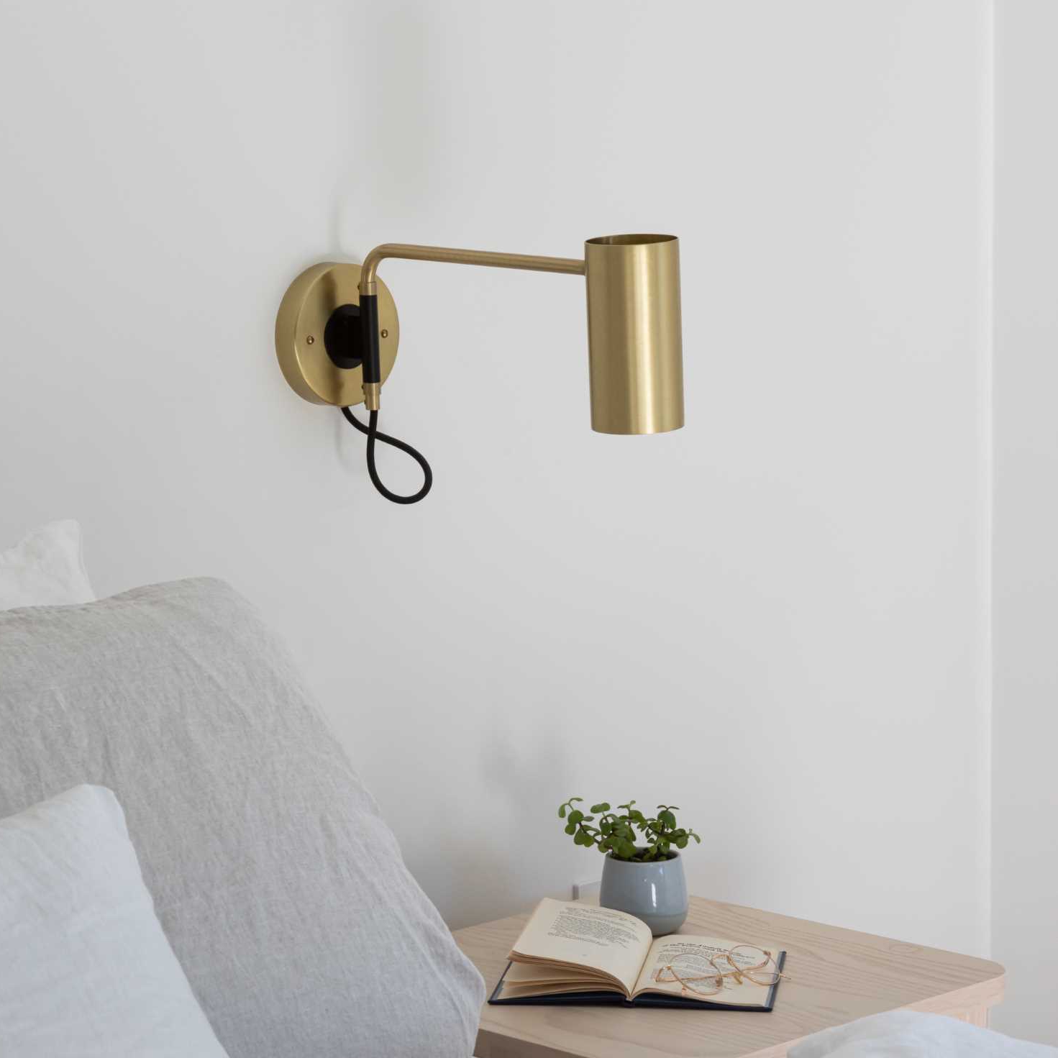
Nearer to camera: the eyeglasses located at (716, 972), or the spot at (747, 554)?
eyeglasses located at (716, 972)
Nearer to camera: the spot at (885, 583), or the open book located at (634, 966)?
open book located at (634, 966)
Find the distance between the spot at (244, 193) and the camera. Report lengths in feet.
8.2
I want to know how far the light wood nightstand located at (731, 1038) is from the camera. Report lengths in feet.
7.7
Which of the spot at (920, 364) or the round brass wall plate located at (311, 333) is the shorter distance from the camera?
round brass wall plate located at (311, 333)
